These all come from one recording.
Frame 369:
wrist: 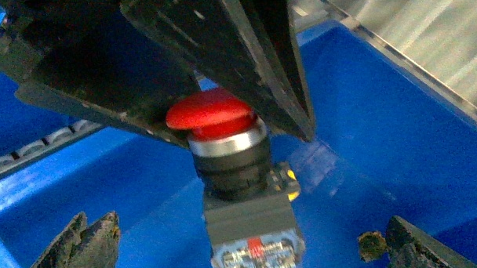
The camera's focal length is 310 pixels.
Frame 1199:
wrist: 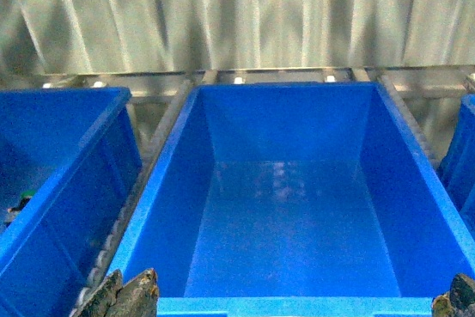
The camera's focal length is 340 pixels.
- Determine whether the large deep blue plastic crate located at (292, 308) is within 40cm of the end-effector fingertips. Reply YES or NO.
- YES.
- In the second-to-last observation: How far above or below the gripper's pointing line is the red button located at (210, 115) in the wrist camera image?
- Up by 3.2cm.
